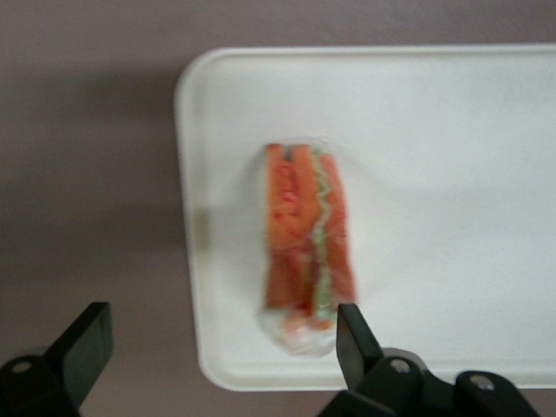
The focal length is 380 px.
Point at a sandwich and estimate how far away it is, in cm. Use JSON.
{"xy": [309, 236], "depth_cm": 19.5}
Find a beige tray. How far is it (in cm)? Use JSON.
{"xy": [451, 141], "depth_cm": 25.2}
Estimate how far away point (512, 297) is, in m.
0.295
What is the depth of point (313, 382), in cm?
31.9
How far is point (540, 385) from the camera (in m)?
0.324
